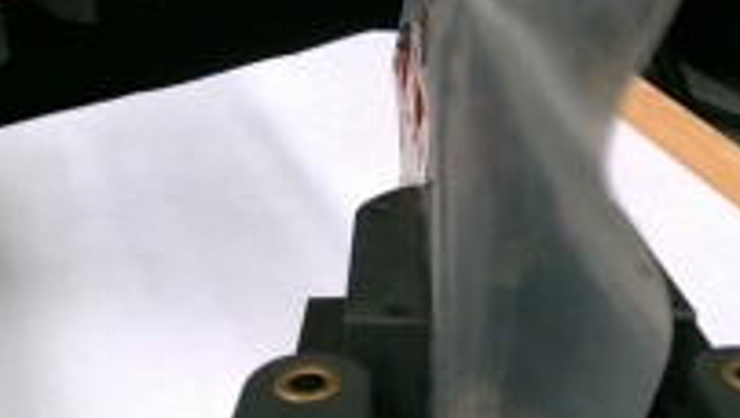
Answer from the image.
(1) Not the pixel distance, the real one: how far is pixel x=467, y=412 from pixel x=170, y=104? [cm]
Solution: Looks like 61.4 centimetres.
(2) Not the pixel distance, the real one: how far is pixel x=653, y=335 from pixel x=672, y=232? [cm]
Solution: Looks like 47.0 centimetres.
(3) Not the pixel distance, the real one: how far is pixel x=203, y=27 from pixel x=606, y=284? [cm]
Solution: Looks like 121.7 centimetres.
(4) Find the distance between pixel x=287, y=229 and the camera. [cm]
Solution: Somewhere near 53.2 centimetres.
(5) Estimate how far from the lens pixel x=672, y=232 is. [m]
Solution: I'd estimate 0.508 metres.
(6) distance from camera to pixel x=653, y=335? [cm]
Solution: About 7.0 centimetres from the camera.
